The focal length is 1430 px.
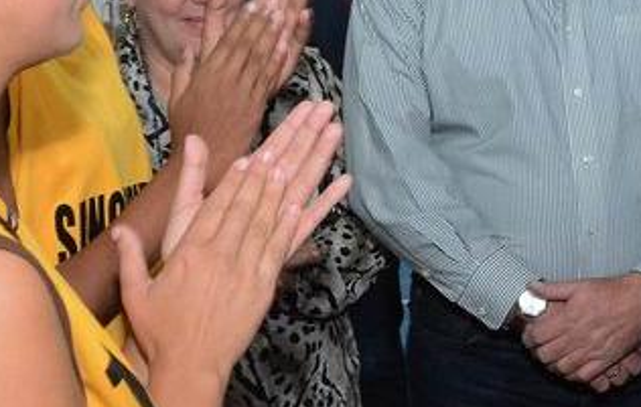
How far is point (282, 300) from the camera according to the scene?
2.35 metres

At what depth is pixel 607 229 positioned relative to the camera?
7.80ft

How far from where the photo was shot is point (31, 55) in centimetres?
119

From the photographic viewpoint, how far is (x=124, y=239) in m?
1.23

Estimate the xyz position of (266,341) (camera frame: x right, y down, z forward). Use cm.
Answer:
(-9, 22, 235)

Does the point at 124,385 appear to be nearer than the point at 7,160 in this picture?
Yes

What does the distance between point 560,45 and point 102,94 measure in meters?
0.92

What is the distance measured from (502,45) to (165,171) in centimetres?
94

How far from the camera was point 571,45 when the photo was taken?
2.40 metres

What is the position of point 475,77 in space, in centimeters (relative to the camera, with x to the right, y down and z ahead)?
(26, -21, 239)

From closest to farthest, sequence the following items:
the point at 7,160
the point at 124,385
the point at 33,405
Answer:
the point at 33,405 → the point at 124,385 → the point at 7,160

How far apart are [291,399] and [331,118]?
106 cm

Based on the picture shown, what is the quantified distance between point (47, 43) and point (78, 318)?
0.23 metres

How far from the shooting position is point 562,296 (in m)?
2.32

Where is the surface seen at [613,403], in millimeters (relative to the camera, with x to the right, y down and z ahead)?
(486, 332, 2396)

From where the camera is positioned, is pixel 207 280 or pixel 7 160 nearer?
pixel 207 280

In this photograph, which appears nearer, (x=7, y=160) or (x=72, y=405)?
(x=72, y=405)

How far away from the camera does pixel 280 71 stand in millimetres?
1755

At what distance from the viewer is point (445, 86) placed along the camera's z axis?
2413mm

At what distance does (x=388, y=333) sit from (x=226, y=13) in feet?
5.33

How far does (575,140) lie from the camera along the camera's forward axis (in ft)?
7.81

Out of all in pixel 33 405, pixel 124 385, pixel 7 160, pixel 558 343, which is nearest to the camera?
pixel 33 405

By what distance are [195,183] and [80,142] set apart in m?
0.40
